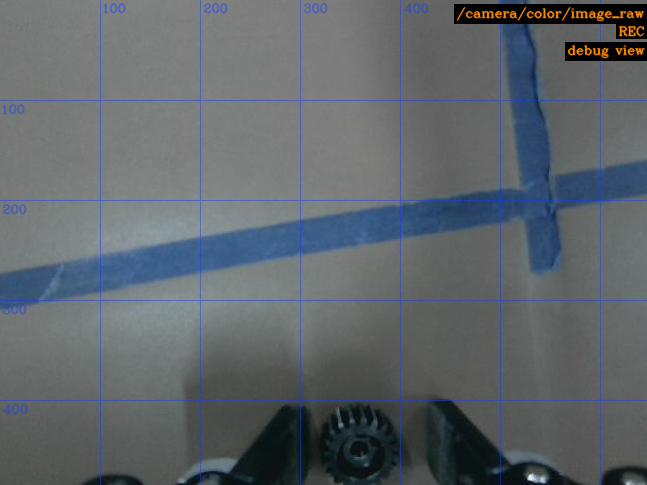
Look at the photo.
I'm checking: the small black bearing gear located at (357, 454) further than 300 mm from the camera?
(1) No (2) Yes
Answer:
1
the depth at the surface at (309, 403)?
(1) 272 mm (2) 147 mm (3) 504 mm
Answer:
2
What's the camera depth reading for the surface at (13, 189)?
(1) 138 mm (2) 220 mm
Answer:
1
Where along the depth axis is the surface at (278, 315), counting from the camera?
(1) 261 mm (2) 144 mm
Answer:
2
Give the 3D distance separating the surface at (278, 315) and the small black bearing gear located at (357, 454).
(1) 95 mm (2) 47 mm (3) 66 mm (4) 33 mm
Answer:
2
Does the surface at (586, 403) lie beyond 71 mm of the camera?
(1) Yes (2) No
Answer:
1
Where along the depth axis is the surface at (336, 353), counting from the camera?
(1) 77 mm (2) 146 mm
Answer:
2
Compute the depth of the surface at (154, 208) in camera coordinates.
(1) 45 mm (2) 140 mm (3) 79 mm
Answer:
2
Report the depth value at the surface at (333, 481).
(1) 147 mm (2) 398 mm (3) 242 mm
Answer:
1
